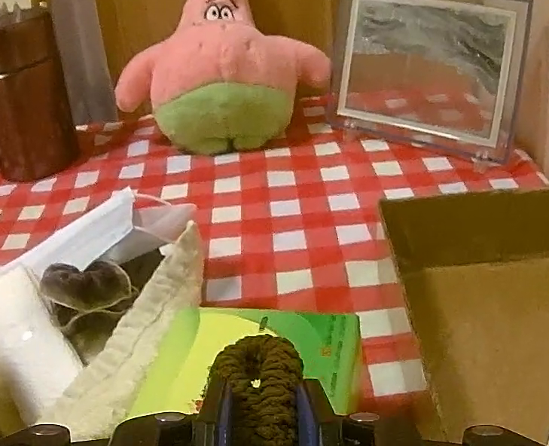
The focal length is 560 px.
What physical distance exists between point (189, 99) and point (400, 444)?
0.539 meters

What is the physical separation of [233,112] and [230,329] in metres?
0.362

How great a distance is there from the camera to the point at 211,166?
607mm

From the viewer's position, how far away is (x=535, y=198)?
39.7 cm

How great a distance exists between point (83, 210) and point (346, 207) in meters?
0.267

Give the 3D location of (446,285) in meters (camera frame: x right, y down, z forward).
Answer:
(0.128, 0.045, 0.405)

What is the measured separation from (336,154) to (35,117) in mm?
350

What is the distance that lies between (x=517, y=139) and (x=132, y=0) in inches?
20.16

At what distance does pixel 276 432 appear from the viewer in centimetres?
12.3

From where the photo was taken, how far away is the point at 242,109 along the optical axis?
0.594m

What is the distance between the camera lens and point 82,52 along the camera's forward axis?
1.428 metres

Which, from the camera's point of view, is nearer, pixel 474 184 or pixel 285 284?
pixel 285 284

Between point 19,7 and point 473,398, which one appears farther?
point 19,7

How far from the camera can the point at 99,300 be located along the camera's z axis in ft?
1.005

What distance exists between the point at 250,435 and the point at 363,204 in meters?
0.412

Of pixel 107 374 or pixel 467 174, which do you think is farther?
pixel 467 174

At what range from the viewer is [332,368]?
0.247 metres

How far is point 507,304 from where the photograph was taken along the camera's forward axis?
38.1cm

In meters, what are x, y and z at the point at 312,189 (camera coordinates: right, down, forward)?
(0.037, -0.033, 0.551)

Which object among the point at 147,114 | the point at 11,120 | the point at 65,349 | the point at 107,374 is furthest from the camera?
the point at 147,114

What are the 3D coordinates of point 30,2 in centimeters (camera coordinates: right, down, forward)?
(-51.2, -47.4, 105.6)

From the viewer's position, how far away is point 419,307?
0.388 metres

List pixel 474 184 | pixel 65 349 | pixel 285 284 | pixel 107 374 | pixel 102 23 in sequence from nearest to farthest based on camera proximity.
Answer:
pixel 107 374
pixel 65 349
pixel 285 284
pixel 474 184
pixel 102 23
